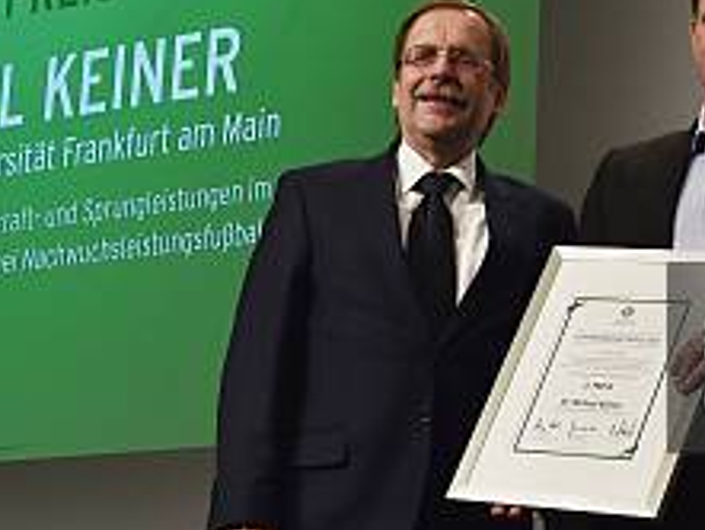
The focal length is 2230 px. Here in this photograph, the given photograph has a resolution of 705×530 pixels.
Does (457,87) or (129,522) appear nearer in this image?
(457,87)

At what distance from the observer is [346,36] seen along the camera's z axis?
3.58 m

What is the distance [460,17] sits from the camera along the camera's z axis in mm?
2739

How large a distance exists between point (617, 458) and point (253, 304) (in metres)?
0.58

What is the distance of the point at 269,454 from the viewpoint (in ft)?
8.64

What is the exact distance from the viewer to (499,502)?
2.37 metres

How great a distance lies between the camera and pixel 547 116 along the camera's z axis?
374 centimetres

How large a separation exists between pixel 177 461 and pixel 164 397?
1.48ft

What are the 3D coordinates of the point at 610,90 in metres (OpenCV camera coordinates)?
(0.43, -0.29, 3.69)

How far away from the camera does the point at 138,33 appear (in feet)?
12.6

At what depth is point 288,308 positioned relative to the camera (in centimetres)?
269

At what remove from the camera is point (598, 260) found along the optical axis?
2460mm

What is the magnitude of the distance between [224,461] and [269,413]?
78 mm

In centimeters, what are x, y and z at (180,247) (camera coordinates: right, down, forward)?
(-28, -3, 367)

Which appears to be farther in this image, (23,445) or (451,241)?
(23,445)

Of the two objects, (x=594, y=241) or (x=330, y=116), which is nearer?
(x=594, y=241)

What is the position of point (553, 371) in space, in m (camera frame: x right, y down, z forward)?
(0.22, 0.12, 2.44)

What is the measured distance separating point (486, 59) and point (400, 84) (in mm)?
113

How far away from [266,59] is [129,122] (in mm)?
293

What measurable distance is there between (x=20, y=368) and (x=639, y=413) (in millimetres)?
1666

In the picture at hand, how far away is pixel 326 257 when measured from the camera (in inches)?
107
